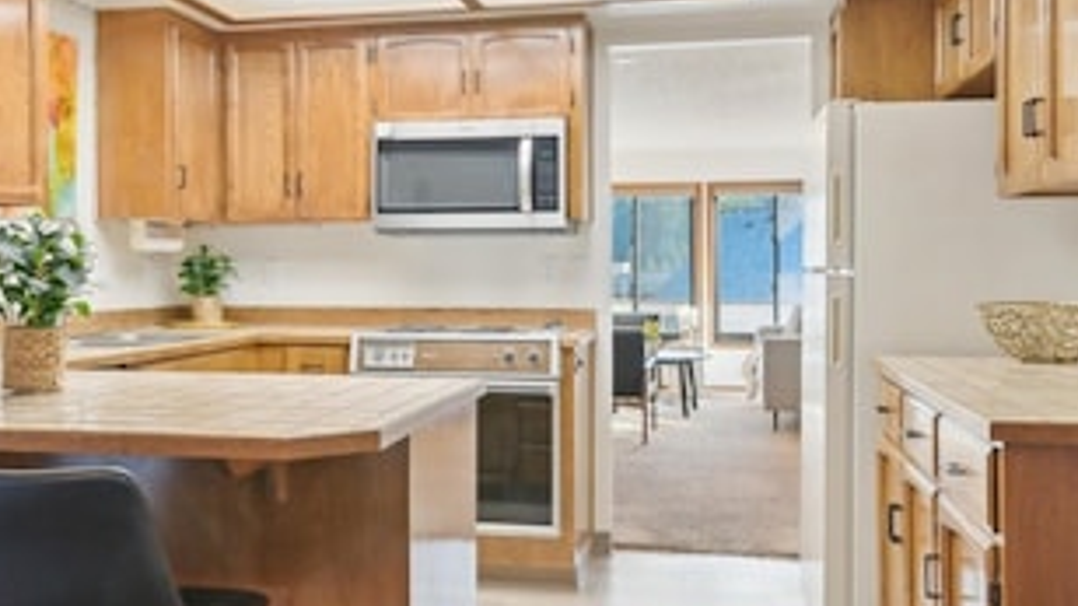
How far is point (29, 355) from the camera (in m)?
2.389
